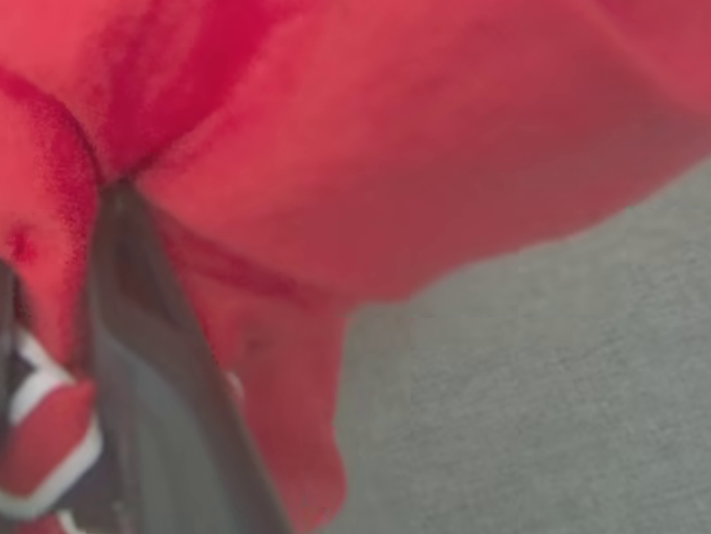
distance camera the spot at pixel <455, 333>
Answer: 27.4 cm.
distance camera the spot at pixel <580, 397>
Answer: 26.7 cm.
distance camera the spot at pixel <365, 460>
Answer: 26.1 cm.
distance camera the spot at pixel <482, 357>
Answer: 27.1 cm.
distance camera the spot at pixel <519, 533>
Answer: 25.4 cm.
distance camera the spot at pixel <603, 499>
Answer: 25.7 cm.
